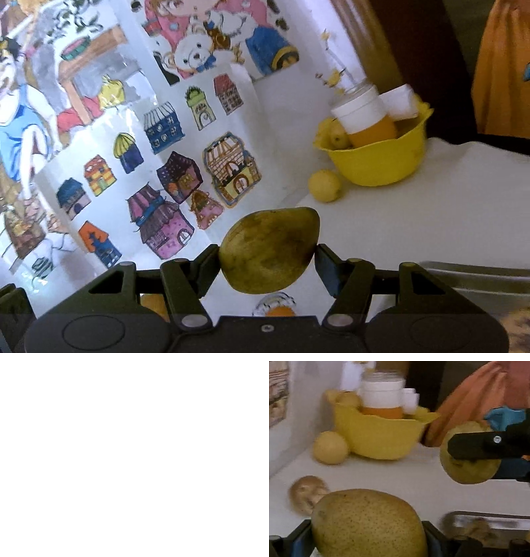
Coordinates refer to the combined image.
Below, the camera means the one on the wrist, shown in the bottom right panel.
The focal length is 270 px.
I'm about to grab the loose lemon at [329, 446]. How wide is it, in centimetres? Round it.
It measures about 6 centimetres.
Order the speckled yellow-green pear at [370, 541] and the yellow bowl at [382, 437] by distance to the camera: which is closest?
the speckled yellow-green pear
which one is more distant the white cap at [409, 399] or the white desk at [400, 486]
The white cap sits farther back.
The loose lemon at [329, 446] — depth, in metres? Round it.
Maybe 0.44 metres.
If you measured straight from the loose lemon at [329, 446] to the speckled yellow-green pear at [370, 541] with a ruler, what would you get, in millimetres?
Approximately 338 millimetres.
